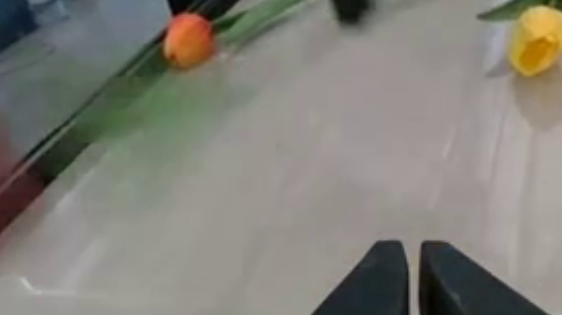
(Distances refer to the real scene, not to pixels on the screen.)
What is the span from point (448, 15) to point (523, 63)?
0.120 m

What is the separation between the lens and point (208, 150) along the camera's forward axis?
16.52 inches

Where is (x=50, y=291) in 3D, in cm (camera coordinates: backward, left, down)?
(-34.9, 11.4, 6.7)

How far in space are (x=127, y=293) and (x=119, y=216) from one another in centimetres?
6.8

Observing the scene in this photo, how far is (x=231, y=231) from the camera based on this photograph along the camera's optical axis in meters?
0.347

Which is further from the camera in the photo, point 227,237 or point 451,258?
point 227,237

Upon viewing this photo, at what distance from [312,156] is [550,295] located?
165mm

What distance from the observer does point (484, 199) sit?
311 millimetres

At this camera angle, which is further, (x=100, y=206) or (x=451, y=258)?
(x=100, y=206)

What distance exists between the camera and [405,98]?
1.336ft

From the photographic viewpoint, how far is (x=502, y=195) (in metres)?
0.310

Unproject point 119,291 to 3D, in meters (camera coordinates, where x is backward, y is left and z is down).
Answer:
(-0.334, 0.077, 0.065)

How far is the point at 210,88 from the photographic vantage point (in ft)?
1.616

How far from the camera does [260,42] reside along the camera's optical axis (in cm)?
53.8

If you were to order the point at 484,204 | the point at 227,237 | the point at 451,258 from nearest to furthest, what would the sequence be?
the point at 451,258 → the point at 484,204 → the point at 227,237

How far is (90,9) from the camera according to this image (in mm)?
3931

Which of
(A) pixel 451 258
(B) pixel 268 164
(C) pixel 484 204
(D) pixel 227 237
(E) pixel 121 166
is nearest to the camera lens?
(A) pixel 451 258

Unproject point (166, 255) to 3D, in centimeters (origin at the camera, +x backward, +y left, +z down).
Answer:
(-34.6, 5.6, 5.0)

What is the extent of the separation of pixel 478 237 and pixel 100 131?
28.7 centimetres

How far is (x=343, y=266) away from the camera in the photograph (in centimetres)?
30.2

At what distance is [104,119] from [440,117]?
0.237 m

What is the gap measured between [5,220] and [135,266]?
10.9cm
